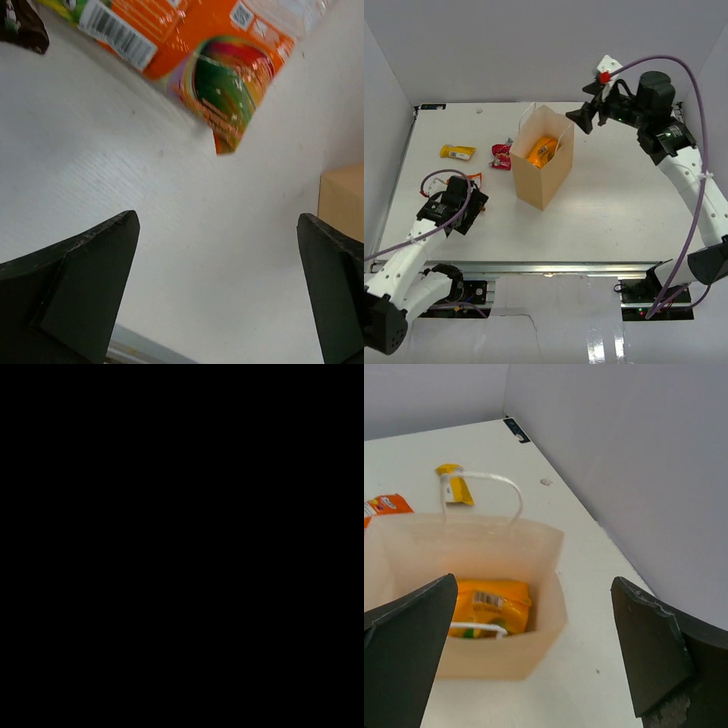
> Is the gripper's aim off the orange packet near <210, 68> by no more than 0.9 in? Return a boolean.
False
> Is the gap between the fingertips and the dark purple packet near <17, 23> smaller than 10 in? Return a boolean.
True
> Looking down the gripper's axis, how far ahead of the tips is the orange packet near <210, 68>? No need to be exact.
Approx. 3 in.
